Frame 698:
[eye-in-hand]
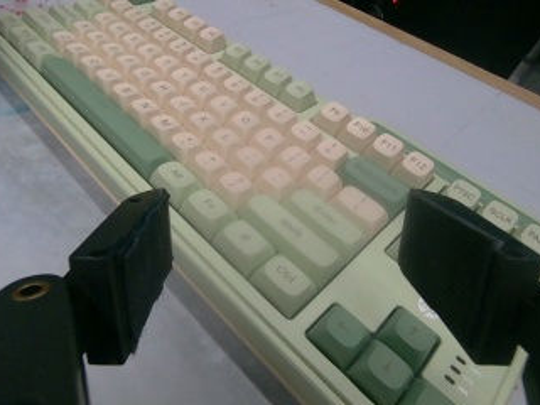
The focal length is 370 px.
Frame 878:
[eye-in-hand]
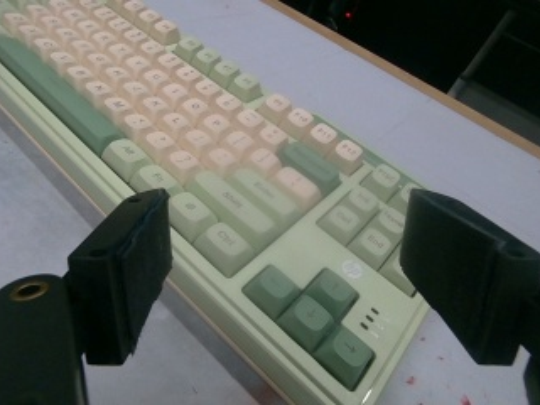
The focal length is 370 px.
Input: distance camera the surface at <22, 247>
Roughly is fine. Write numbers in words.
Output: six inches
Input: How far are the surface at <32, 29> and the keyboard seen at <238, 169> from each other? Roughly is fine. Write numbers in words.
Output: seven inches
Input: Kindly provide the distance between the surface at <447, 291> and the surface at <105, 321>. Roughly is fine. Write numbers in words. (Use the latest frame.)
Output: three inches
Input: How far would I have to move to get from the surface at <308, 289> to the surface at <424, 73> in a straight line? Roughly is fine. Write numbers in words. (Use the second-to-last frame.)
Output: thirteen inches
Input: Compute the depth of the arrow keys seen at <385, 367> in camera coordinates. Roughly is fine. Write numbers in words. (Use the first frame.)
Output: five inches
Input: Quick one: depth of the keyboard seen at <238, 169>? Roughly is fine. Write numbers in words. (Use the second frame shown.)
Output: eight inches
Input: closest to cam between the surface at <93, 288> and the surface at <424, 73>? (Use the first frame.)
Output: the surface at <93, 288>
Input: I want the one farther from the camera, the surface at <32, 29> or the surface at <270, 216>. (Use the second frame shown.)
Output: the surface at <32, 29>
